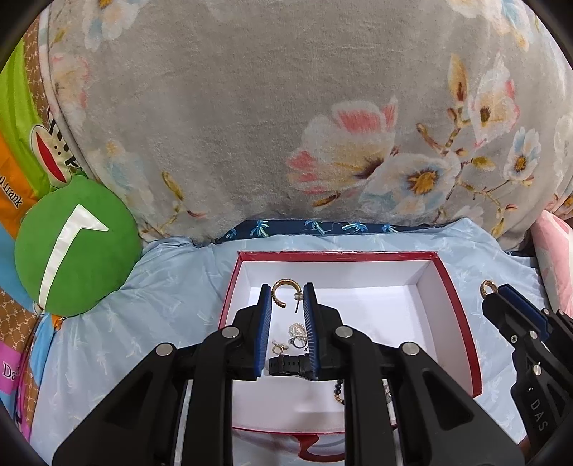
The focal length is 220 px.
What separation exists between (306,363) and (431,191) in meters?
0.394

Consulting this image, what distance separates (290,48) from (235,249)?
13.93 inches

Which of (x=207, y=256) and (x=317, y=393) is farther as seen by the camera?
(x=207, y=256)

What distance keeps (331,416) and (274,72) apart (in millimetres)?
458

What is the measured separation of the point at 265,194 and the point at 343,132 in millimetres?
180

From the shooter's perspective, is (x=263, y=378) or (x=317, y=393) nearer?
(x=317, y=393)

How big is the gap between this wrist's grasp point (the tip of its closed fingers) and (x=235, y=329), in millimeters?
54

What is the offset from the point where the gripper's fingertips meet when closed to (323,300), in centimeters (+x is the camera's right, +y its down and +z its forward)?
(6.3, 8.1, 22.8)

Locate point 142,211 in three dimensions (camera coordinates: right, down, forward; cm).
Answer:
(-33.0, -4.8, 42.7)

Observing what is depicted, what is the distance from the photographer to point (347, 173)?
36.0 centimetres

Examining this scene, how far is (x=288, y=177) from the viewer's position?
36.8 centimetres

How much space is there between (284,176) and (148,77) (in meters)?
0.284

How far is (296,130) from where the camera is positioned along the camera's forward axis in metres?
0.298

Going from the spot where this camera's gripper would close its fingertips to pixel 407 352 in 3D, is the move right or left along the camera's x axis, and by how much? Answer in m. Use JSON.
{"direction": "right", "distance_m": 0.044}

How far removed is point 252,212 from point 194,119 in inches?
8.55

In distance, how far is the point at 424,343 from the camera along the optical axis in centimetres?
27.6

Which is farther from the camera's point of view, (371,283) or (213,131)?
(371,283)

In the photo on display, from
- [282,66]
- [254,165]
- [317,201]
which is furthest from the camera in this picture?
[317,201]

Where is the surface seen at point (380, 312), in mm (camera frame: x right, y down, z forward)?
(160, 135, 332)

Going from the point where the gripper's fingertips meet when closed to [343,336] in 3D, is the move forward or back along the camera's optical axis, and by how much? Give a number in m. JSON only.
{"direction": "back", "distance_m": 0.056}

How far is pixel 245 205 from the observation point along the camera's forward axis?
0.422m

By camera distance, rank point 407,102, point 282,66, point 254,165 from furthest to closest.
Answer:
point 254,165
point 407,102
point 282,66

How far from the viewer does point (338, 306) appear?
0.349 metres

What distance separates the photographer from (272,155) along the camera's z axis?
333 mm

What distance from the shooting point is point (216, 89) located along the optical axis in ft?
0.806

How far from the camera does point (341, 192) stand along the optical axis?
0.396m

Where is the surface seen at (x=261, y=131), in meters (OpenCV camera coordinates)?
(-0.037, -0.150, 0.300)
